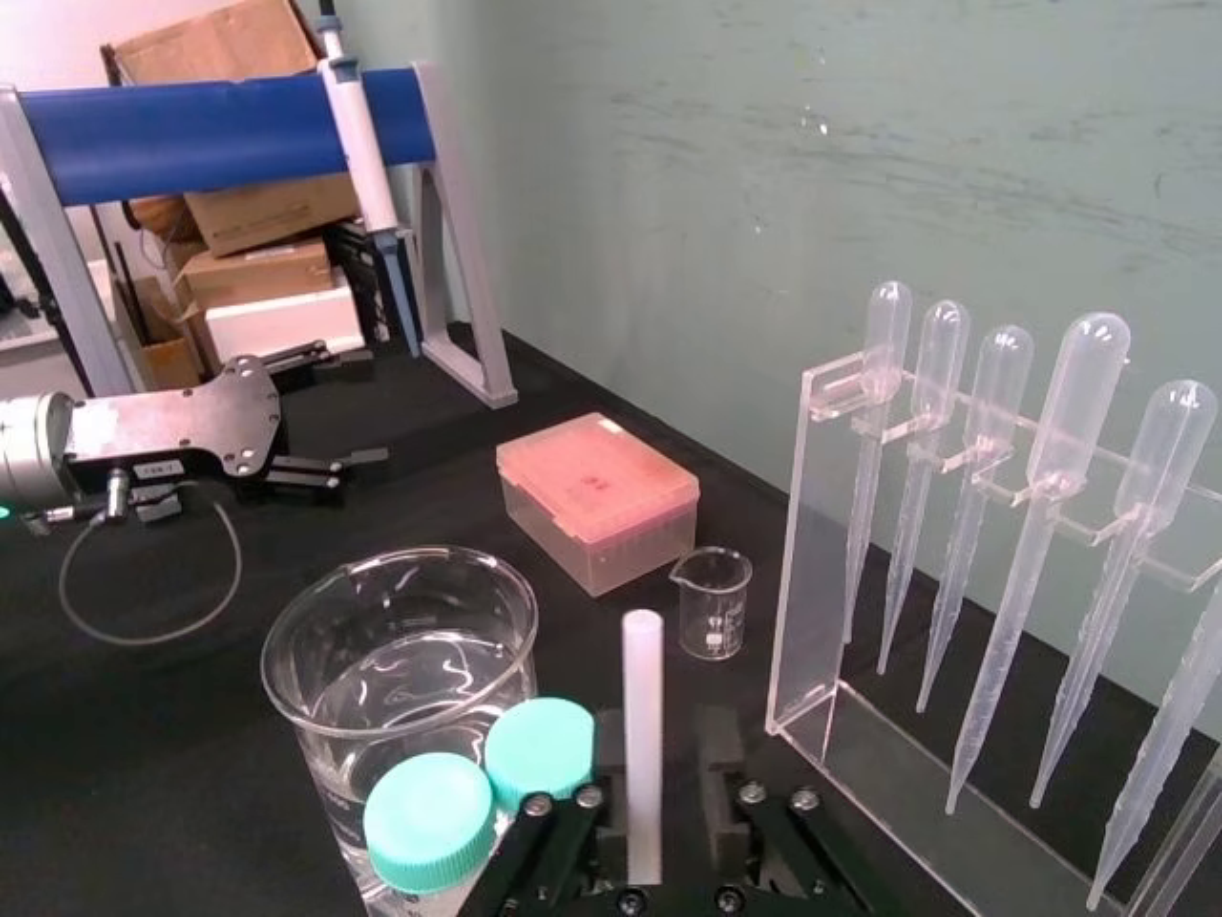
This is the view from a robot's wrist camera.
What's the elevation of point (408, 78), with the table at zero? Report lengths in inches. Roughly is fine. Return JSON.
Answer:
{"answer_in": 10}
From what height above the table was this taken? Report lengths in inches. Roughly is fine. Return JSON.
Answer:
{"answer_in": 12}
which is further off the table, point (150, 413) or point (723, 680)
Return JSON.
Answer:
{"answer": "point (150, 413)"}
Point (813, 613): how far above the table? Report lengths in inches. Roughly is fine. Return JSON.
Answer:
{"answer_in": 3}
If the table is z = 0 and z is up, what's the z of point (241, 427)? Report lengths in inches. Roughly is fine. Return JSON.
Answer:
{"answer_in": 5}
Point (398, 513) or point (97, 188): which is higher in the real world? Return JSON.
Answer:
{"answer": "point (97, 188)"}
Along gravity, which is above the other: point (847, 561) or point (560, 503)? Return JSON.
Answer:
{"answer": "point (847, 561)"}
